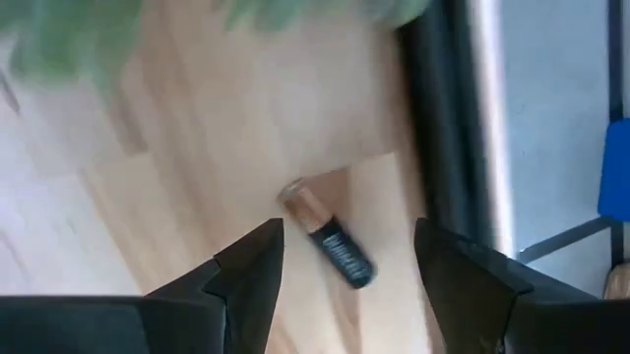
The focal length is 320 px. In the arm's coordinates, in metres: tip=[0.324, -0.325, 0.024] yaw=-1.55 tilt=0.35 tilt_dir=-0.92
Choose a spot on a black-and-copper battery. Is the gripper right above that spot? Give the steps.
Black-and-copper battery: at (333, 241)
Spot straight below the gripper: (324, 211)
Error right in the picture ≈ 0.005 m
Error up in the picture ≈ -0.014 m
Picture right, in the arm's axes = (cos(yaw), sin(yaw)) = (cos(-1.55), sin(-1.55)) = (0.021, -1.000)
Picture up, in the arm's axes = (-sin(yaw), cos(yaw)) = (1.000, 0.021)
Move = error right × picture right + error up × picture up = 0.005 × (0.021, -1.000) + (-0.014) × (1.000, 0.021) = (-0.014, -0.005) m
Target = tip + move = (0.324, -0.325) + (-0.014, -0.005) = (0.310, -0.330) m
Length of the move = √((-0.014)² + (-0.005)²) = 0.015 m
Lined up (within 0.02 m)? 0.015 < 0.02, so yes
